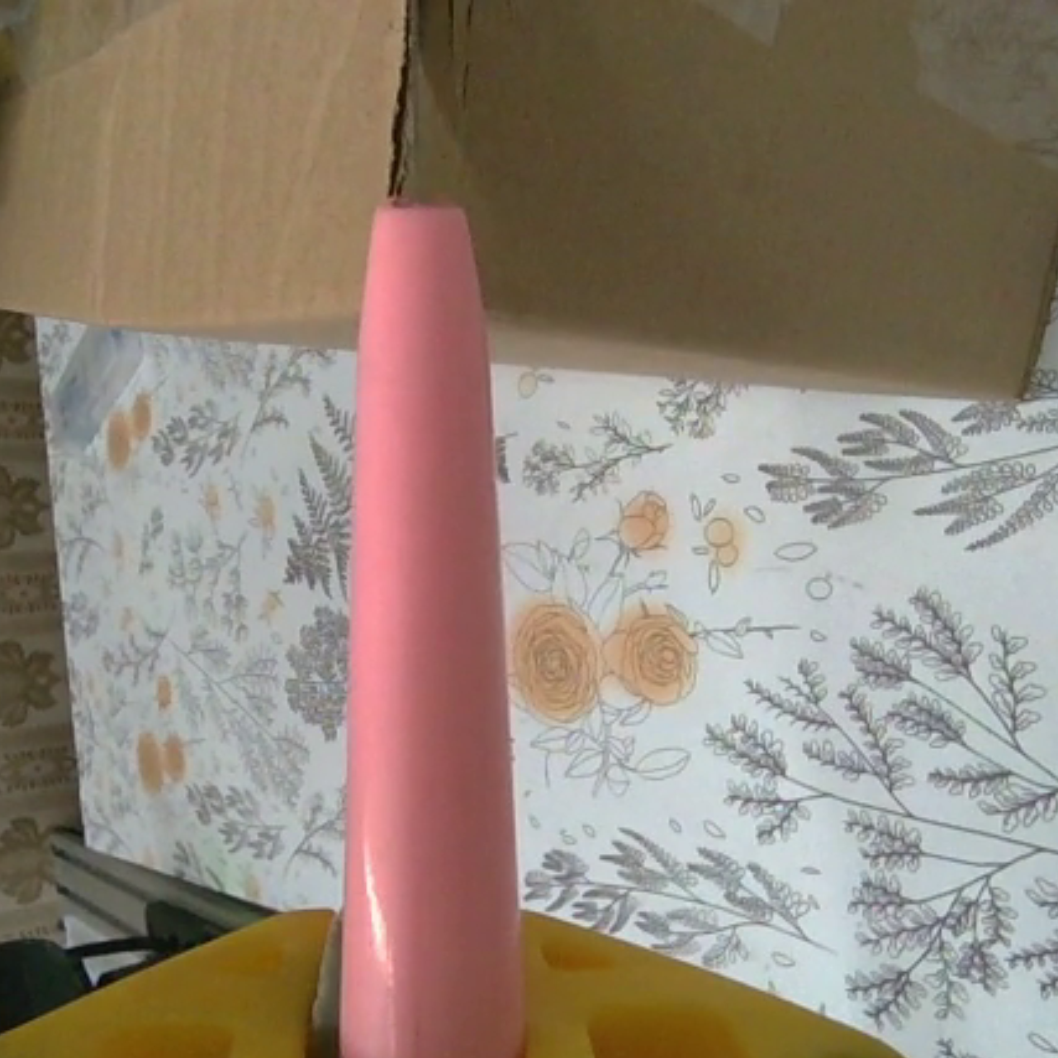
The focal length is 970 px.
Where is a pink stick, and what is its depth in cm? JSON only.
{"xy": [432, 942], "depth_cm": 6.7}
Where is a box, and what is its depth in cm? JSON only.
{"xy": [784, 192], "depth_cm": 13.8}
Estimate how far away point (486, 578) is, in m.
0.078
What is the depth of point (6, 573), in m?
0.776
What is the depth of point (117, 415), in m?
0.608
